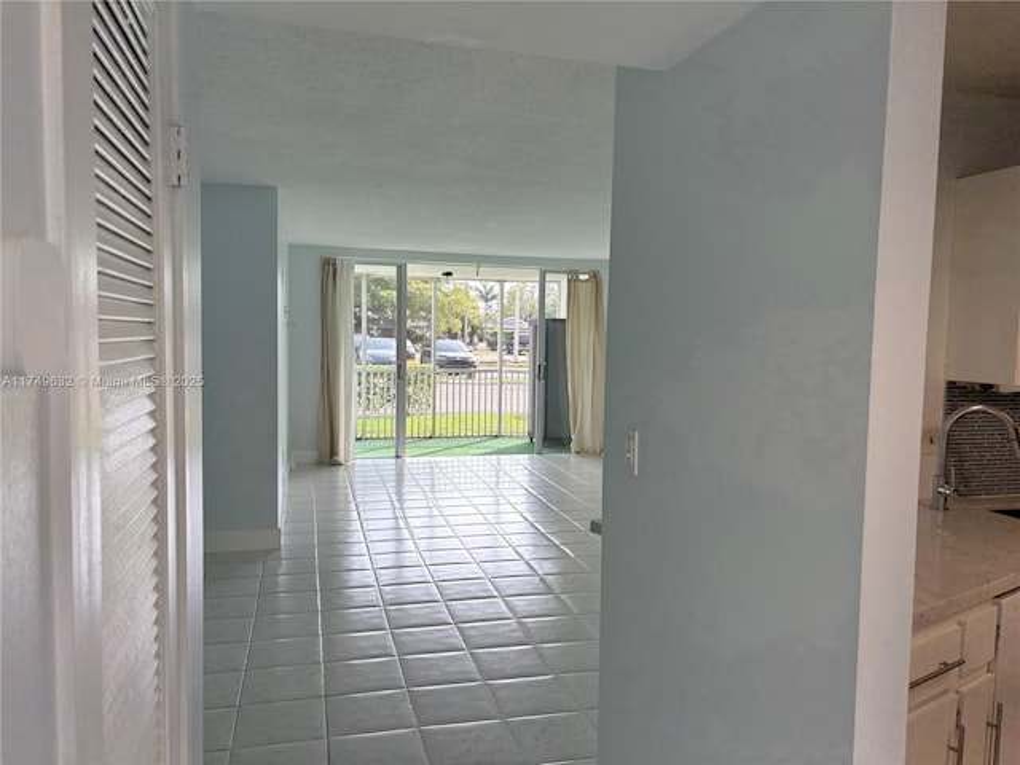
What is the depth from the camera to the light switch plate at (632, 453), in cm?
183.2
